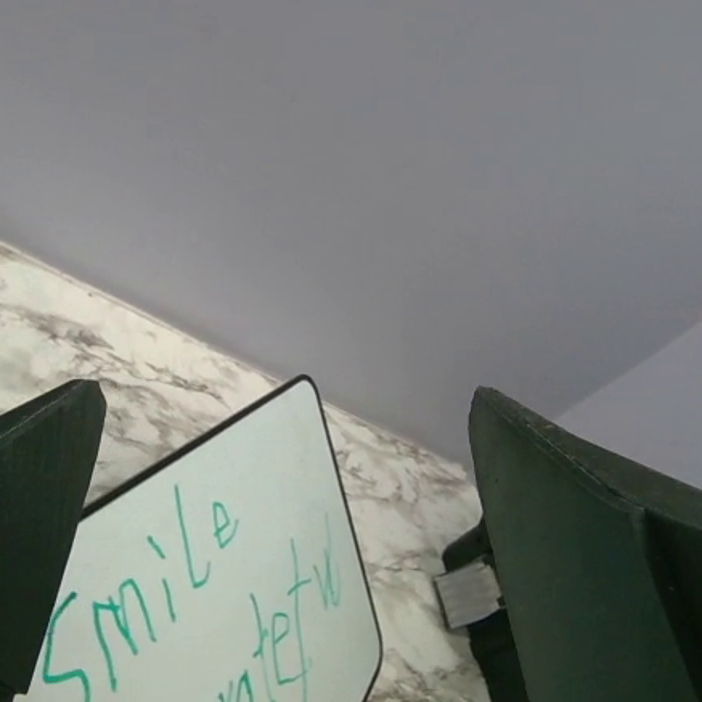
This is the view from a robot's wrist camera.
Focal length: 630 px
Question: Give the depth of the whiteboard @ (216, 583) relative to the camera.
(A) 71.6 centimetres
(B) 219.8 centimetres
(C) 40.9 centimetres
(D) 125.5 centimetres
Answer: (C) 40.9 centimetres

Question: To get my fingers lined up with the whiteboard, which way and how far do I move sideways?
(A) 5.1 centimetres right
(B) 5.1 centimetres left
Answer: (B) 5.1 centimetres left

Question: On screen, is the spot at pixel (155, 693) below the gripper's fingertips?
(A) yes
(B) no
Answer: (A) yes

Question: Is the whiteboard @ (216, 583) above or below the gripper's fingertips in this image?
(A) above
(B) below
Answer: (B) below

